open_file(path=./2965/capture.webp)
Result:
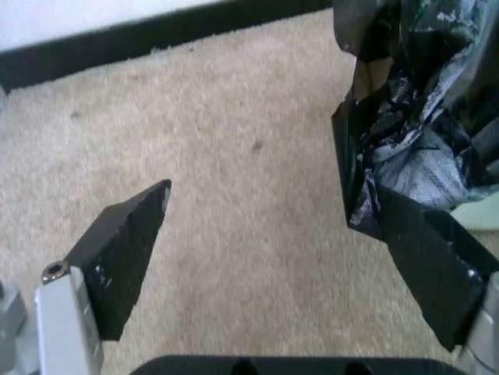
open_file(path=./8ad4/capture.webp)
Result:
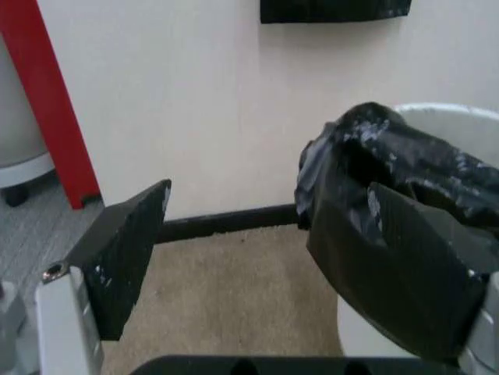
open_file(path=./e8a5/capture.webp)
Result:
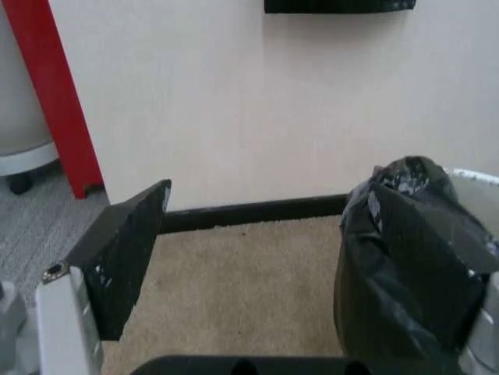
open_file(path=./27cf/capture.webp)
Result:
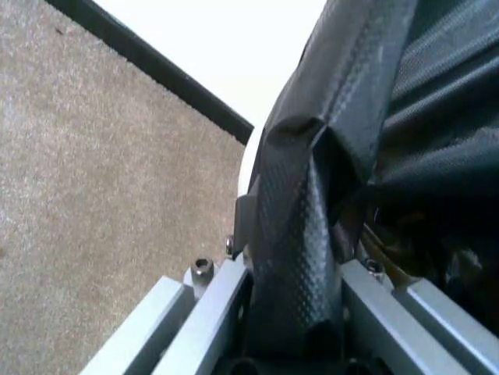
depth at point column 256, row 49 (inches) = 17.6
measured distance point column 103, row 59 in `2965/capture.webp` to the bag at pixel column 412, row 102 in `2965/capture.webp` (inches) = 21.7
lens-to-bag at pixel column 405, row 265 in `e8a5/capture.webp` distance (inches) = 3.9
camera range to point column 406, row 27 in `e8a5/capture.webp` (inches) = 20.6
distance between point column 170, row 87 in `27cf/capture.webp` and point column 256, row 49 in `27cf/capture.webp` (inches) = 7.7
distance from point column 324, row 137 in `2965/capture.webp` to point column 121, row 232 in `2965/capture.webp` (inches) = 12.1
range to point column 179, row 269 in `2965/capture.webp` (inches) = 9.7
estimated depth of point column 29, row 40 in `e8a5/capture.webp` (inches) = 23.2
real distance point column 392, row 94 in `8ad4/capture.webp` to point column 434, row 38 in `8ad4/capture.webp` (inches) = 4.4
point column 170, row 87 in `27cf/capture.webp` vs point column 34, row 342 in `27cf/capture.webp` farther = point column 170, row 87 in `27cf/capture.webp`
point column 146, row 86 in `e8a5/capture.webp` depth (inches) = 20.5
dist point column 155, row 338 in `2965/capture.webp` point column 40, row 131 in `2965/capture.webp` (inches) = 13.6
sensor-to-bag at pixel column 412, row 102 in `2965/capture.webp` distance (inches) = 4.2
